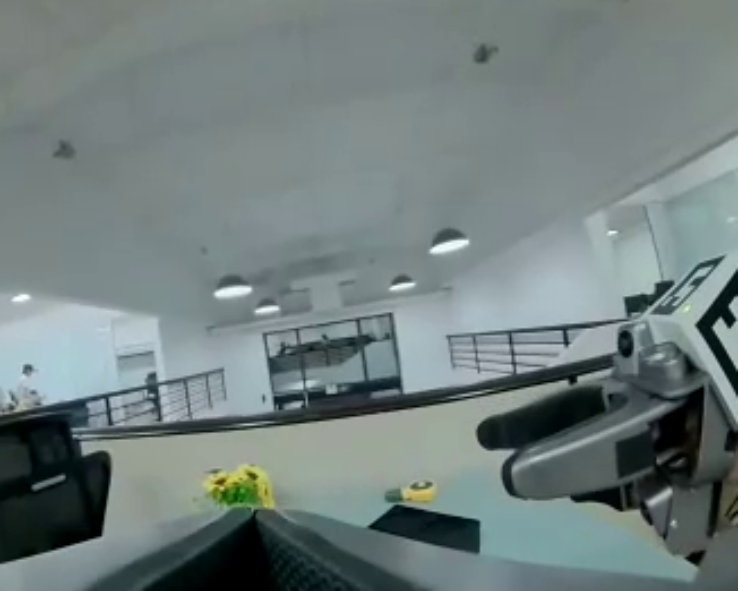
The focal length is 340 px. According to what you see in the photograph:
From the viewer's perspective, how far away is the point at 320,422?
103.7cm

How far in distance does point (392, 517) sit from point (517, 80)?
405.1cm

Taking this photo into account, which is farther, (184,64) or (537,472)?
(184,64)

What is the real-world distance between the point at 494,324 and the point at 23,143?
7455 mm

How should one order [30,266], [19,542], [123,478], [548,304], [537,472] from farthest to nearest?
[548,304], [30,266], [123,478], [19,542], [537,472]

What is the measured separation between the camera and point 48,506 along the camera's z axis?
0.488 metres

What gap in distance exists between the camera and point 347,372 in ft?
22.727

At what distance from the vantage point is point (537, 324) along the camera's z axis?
223.08 inches

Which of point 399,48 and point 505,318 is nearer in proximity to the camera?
point 399,48

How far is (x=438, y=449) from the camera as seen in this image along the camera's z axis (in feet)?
3.517

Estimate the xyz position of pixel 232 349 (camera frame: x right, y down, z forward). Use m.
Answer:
(-2.670, 1.064, 6.326)

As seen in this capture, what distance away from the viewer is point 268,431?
1.008 meters

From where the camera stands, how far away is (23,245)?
2.047 m

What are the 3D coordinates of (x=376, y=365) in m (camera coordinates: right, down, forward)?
(0.196, 1.440, 7.162)

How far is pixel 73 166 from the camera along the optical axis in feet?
8.470

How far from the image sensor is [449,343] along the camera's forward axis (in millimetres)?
7744

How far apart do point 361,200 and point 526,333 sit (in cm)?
340.3

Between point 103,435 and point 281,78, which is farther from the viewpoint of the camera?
point 281,78

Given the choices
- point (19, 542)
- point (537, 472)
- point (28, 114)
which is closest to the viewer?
point (537, 472)

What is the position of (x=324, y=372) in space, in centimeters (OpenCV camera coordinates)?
(-84.4, 154.9, 679.8)

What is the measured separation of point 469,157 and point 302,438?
14.593ft

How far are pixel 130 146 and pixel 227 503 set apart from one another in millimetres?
3484

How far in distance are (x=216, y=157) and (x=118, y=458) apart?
11.052 ft
